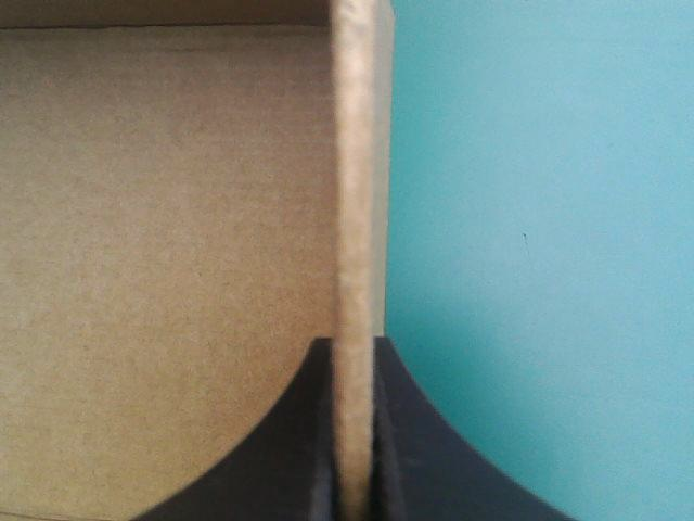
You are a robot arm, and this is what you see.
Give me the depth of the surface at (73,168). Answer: 0.181 metres
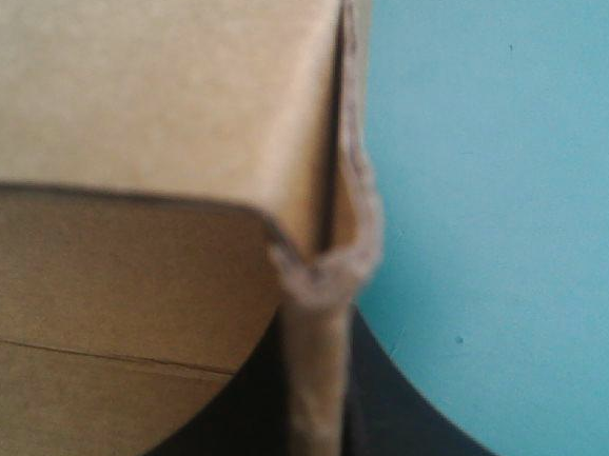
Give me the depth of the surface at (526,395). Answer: 0.285 metres
